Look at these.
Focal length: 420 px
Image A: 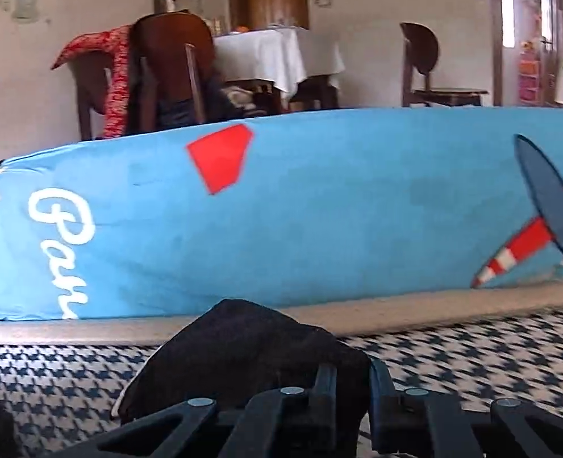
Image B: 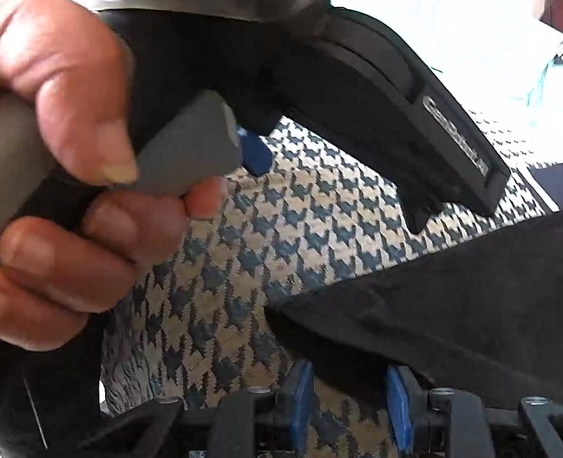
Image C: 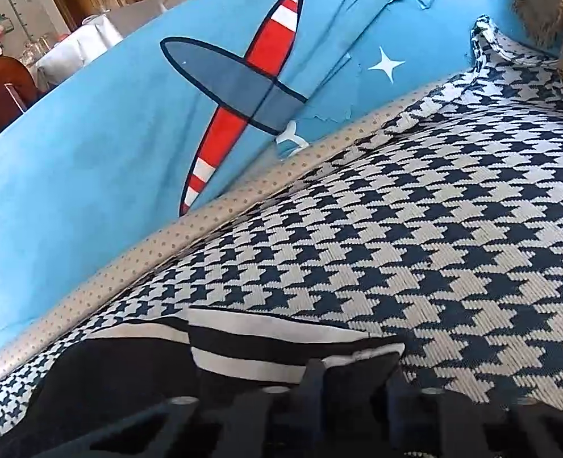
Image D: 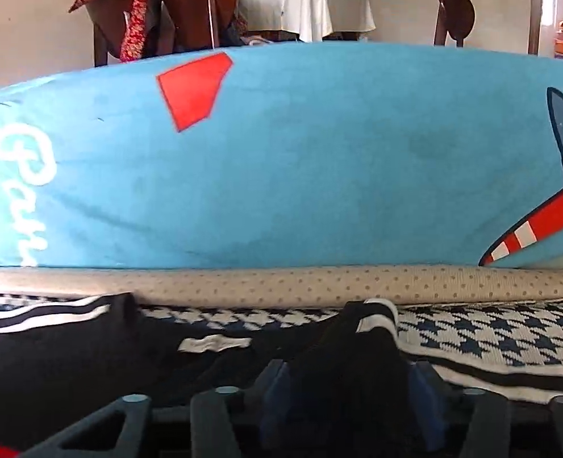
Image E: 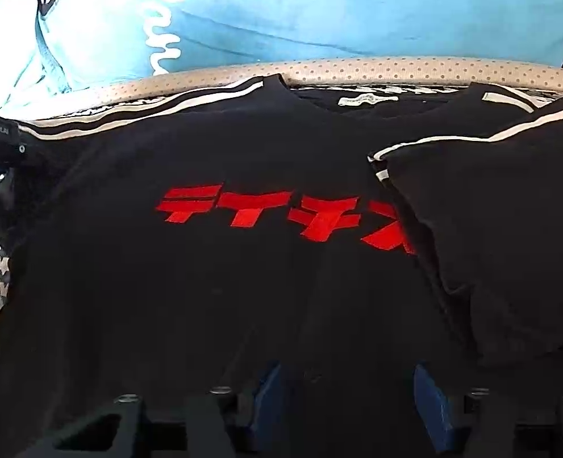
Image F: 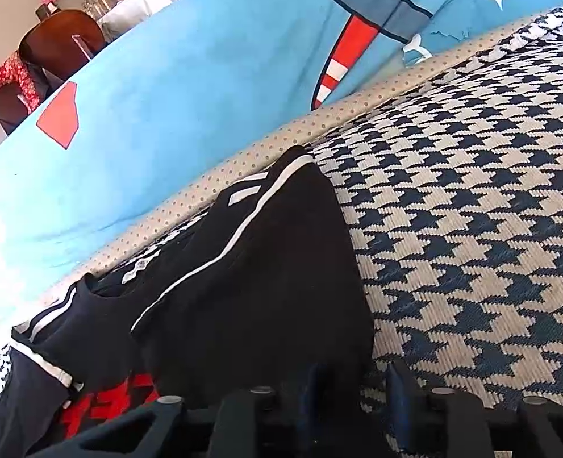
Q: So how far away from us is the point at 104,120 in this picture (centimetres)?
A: 36.6 cm
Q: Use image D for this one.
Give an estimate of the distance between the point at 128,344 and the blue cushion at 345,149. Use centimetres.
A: 19.1 cm
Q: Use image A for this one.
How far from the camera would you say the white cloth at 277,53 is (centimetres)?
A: 170.3 cm
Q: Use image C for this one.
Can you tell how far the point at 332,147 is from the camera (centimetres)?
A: 32.1 cm
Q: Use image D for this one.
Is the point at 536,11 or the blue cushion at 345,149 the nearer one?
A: The blue cushion at 345,149
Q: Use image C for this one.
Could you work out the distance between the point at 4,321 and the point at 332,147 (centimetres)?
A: 34.9 cm
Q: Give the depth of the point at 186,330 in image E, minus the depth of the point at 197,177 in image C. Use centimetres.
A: -13.6 cm
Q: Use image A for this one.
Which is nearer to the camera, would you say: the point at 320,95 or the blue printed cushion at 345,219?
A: The blue printed cushion at 345,219
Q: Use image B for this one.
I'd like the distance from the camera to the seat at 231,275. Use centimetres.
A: 20.9 cm
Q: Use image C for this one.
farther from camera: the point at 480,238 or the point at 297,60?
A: The point at 297,60
